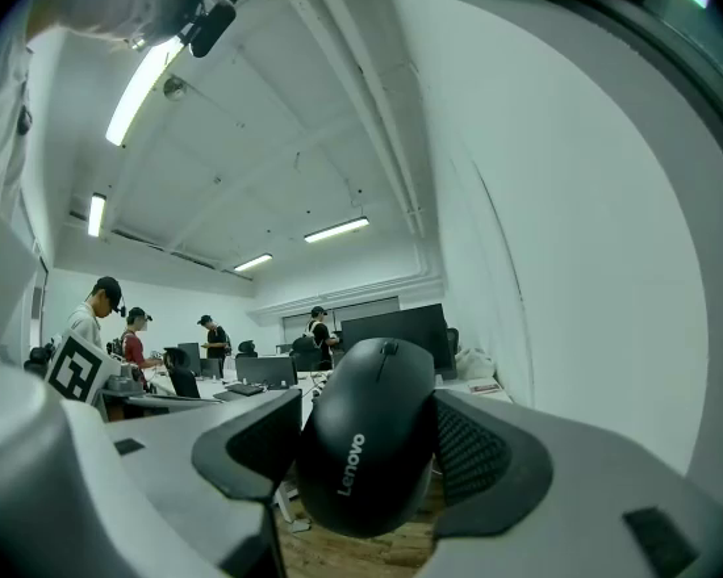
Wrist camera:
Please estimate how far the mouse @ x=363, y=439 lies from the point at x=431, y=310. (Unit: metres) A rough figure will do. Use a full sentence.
The point at x=431, y=310 lies at a distance from the mouse @ x=363, y=439 of about 1.01 metres.
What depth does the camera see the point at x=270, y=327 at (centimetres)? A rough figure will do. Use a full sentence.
From the lens, the point at x=270, y=327 is about 517 centimetres away.
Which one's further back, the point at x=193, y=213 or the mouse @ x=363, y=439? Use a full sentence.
Between the point at x=193, y=213 and the mouse @ x=363, y=439, the greater distance from the camera belongs to the point at x=193, y=213.
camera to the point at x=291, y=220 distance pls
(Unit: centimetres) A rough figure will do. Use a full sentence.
The point at x=291, y=220 lies at roughly 353 centimetres from the camera.
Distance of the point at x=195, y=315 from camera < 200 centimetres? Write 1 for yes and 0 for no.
0
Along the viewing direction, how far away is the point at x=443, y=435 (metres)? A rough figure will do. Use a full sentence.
Looking through the camera, the point at x=443, y=435 is about 0.08 metres away.
